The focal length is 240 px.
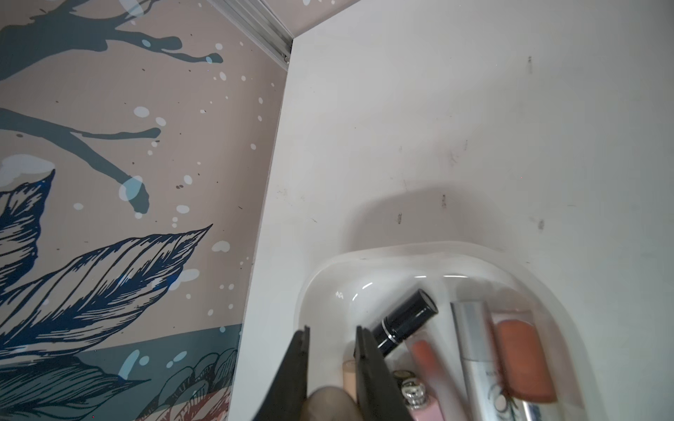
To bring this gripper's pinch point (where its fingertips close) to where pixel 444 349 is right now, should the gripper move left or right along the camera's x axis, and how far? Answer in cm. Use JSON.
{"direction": "right", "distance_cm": 8.1}

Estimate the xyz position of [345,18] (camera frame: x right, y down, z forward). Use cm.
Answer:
(1.7, -23.7, 32.0)

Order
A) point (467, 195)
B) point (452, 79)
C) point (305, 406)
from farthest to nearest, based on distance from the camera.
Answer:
point (452, 79), point (467, 195), point (305, 406)

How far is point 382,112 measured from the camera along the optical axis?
0.830 feet

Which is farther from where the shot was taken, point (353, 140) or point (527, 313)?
point (353, 140)

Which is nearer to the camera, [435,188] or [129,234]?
[435,188]

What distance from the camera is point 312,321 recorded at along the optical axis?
7.39 inches

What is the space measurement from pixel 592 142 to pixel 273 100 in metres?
0.423

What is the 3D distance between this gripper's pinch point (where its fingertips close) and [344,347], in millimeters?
135

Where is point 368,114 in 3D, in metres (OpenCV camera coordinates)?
(0.039, -0.095, 0.264)

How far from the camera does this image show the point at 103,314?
0.262m

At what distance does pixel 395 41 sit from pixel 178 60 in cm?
28.0

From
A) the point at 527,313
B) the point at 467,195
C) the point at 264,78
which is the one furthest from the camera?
the point at 264,78

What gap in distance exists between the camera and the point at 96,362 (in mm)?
258

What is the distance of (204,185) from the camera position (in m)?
0.343

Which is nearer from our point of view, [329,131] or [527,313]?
[527,313]

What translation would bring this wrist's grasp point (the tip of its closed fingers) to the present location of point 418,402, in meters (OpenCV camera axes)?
(0.054, 0.066, 0.054)

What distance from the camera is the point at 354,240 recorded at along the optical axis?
24.1 cm

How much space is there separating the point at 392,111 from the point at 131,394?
429mm

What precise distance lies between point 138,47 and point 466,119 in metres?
0.370

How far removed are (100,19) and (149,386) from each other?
0.402m

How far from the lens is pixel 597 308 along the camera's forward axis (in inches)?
5.37

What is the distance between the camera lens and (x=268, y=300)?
29.6cm

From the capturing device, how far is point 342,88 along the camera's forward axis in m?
0.296

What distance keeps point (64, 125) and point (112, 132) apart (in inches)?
1.39

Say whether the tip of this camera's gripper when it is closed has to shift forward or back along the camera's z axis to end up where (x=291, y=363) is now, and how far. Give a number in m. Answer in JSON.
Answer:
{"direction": "back", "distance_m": 0.022}

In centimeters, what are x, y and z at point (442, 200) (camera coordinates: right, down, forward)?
(9.2, -0.4, 20.0)
